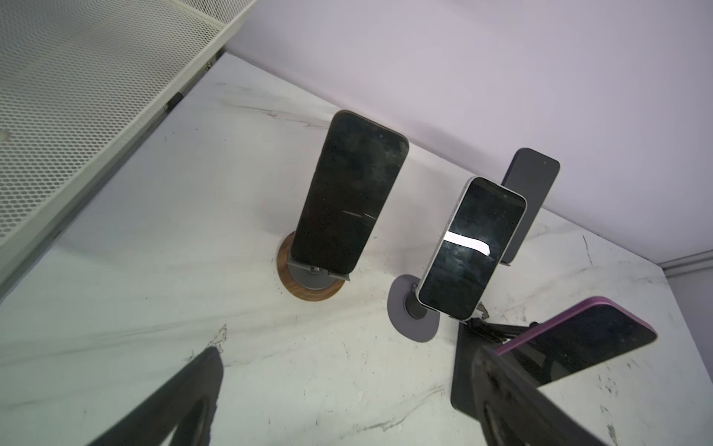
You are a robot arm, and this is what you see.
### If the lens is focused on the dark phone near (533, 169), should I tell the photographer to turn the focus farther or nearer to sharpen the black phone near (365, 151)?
Nearer

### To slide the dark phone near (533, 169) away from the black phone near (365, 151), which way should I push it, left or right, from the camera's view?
Right

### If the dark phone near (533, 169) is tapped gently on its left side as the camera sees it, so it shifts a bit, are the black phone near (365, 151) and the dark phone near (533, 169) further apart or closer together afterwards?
Further apart

